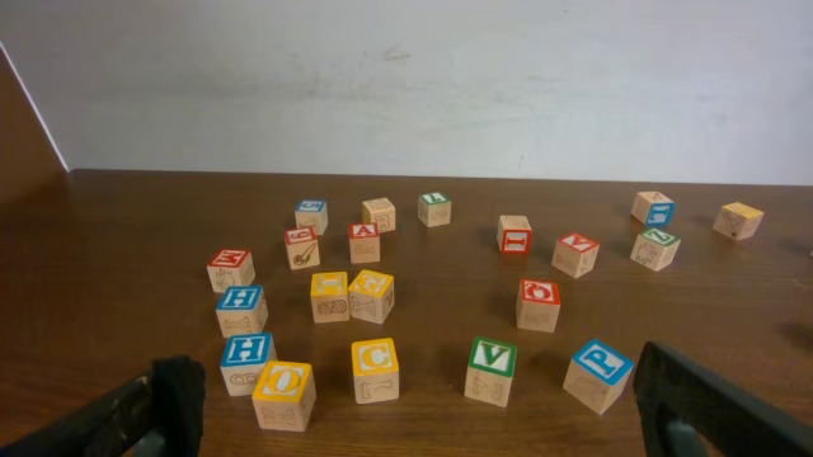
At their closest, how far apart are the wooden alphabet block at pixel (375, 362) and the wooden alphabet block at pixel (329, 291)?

Approximately 57 millimeters

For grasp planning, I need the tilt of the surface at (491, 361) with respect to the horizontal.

Approximately 2 deg

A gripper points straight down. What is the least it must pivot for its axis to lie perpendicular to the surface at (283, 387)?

Approximately 1 deg

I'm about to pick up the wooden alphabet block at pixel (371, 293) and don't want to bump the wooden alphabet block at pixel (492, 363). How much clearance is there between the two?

Approximately 84 millimeters

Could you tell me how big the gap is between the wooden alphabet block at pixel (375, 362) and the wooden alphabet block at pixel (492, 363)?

Approximately 46 millimeters

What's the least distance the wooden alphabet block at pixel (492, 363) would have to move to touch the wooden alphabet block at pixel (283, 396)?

Approximately 100 millimeters

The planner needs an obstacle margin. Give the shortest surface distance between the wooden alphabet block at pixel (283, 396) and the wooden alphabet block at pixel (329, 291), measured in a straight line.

Approximately 71 millimeters

